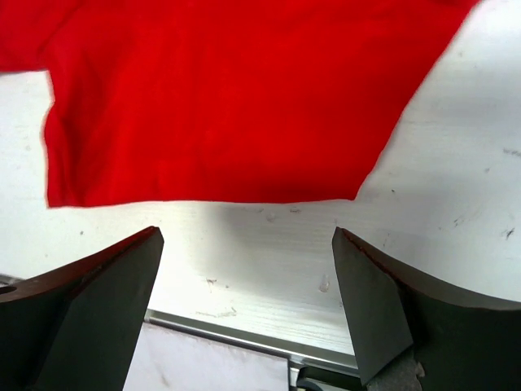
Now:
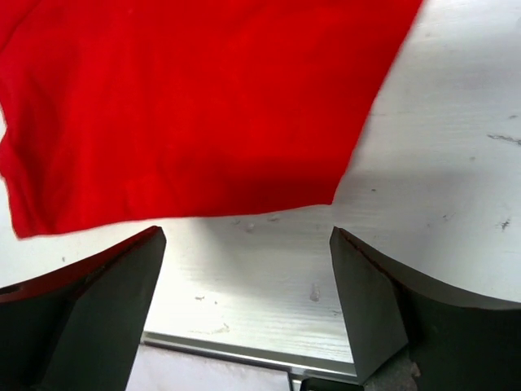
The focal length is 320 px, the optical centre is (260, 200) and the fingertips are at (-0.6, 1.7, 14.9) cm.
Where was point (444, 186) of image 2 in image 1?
[457, 193]
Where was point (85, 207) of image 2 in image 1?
[115, 183]
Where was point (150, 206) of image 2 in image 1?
[178, 188]
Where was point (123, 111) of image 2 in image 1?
[167, 96]
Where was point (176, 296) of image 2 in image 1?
[188, 278]
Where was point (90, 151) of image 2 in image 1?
[129, 130]
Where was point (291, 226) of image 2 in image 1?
[311, 218]
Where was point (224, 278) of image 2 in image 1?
[237, 263]
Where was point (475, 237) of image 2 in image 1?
[482, 242]
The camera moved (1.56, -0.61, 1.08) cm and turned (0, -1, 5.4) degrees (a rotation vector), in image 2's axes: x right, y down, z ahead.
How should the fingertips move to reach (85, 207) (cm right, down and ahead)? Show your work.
Same point in image 1: (115, 183)
Lens distortion: small
With the camera's turn undone = (115, 183) rotated by (0, 1, -5.4) degrees = (121, 196)
Shift in x = 121 - 85 = 36 px
Pixels from centre = 121 - 260 = -139 px
Depth = (focal length × move right - pixels from centre × move ahead) / shift = (320 × 1.56 - (-139) × 1.08) / 36 = (499.2 - (-150.12)) / 36 = 649.32 / 36 = 18.0 cm
Right of the camera ≈ -10.0 cm
Down from the camera ≈ 0.4 cm
From the fingertips = (right, down, depth) - fingertips = (-10.0, 0.4, 18.0) - (-0.6, 1.7, 14.9) = (-9.4, -1.3, 3.1) cm
Between the fingers? no
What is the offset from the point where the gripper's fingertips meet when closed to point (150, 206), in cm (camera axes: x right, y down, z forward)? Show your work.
Same point in image 1: (178, 188)
Lens distortion: small
With the camera's turn undone = (178, 188) rotated by (0, 1, -5.4) degrees = (183, 196)
Shift in x = 183 - 150 = 33 px
Pixels from centre = 183 - 260 = -77 px
Depth = (focal length × move right - pixels from centre × move ahead) / shift = (320 × 1.56 - (-77) × 1.08) / 33 = (499.2 - (-83.16)) / 33 = 582.36 / 33 = 17.6 cm
Right of the camera = (x - centre x) × depth / focal length = (150 - 260) × 17.6 / 320 = -6.1 cm
Down from the camera = (y - centre y) × depth / focal length = (206 - 200) × 17.6 / 320 = 0.3 cm
From the fingertips = (right, down, depth) - fingertips = (-6.1, 0.3, 17.6) - (-0.6, 1.7, 14.9) = (-5.5, -1.4, 2.7) cm
Between the fingers? no
